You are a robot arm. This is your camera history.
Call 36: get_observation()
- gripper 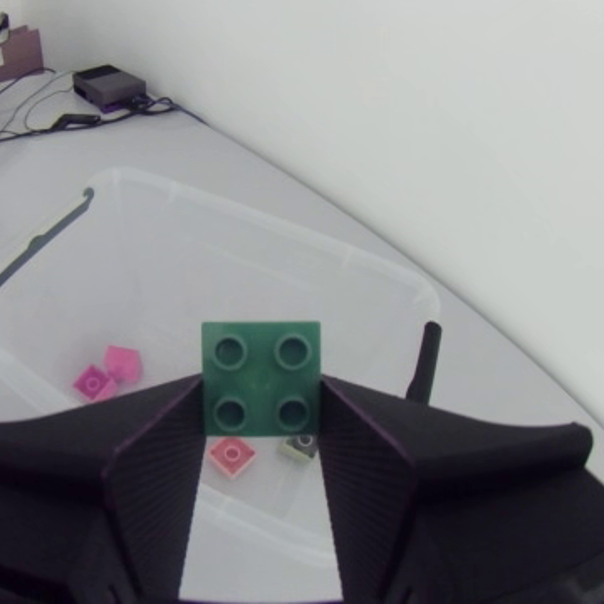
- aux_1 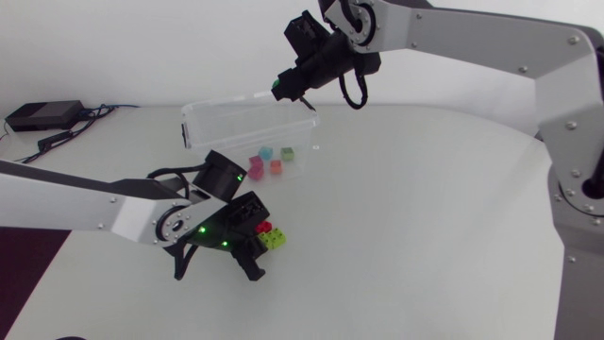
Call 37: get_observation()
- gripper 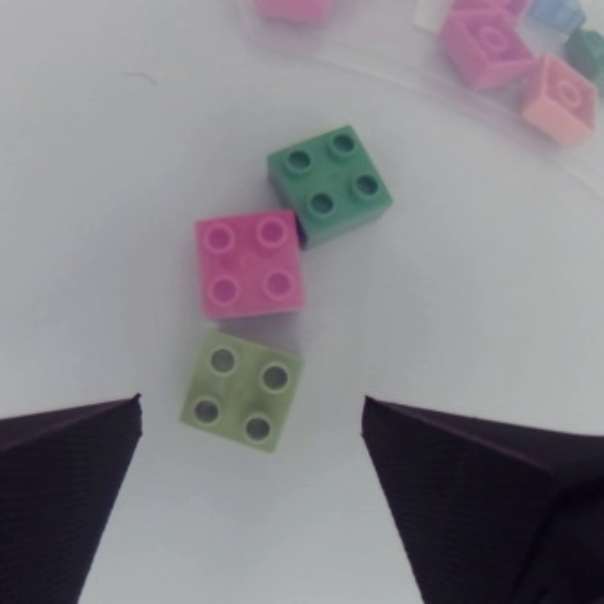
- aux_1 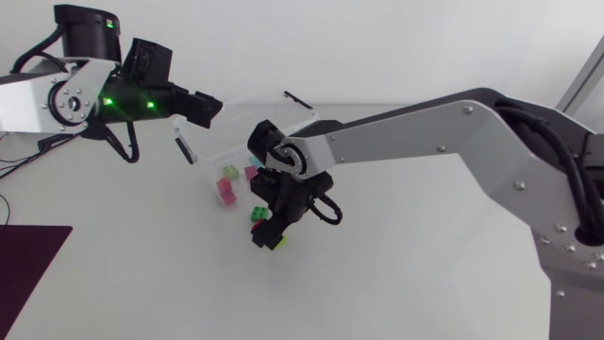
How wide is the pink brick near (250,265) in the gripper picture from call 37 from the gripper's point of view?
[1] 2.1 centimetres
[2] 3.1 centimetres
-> [2]
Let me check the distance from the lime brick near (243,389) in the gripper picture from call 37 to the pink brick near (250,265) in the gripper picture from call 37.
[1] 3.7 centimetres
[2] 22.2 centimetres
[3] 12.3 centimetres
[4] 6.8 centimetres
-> [1]
